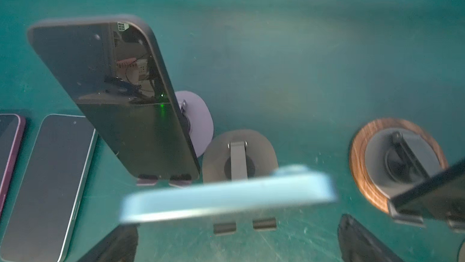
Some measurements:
How far apart are the jaw tips and the pink-rimmed phone near column 4, row 130 in centimeters?
32.0
